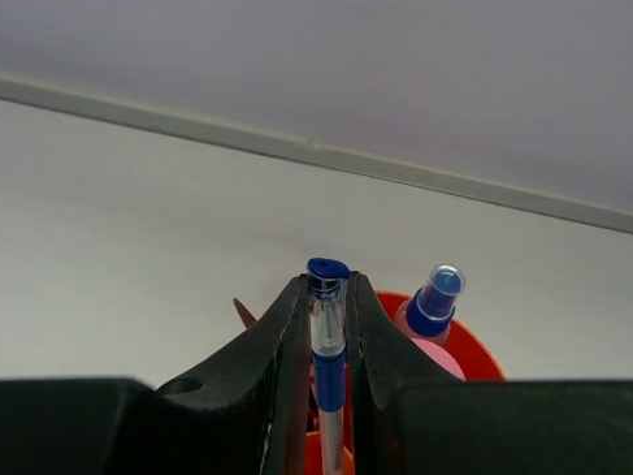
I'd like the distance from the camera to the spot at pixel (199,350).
Approximately 37.0 centimeters.
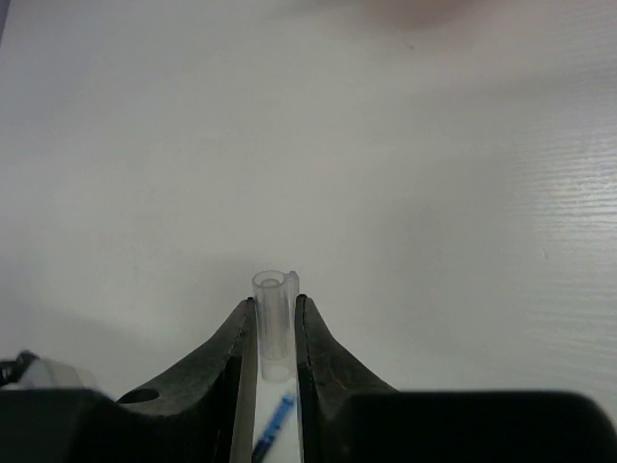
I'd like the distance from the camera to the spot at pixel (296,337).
Approximately 11.0 centimeters.
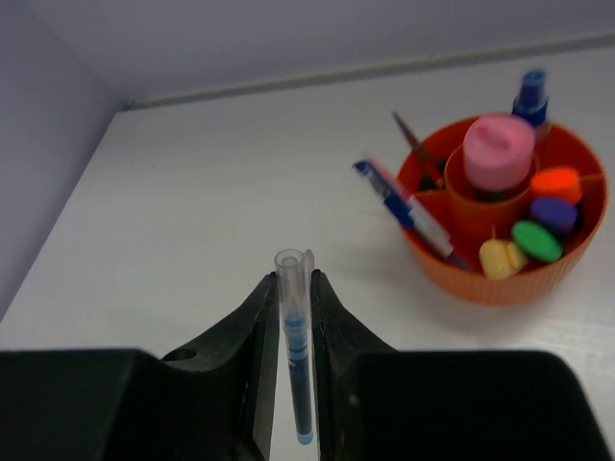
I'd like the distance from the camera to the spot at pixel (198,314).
Approximately 45.8 centimeters.
